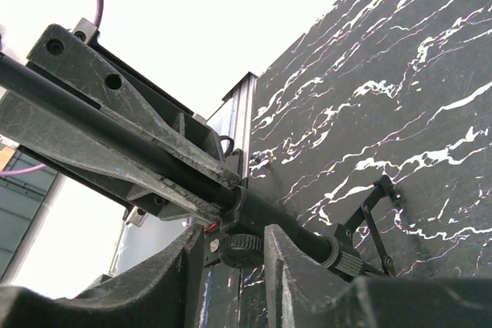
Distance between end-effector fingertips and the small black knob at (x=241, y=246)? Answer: 0.8 cm.
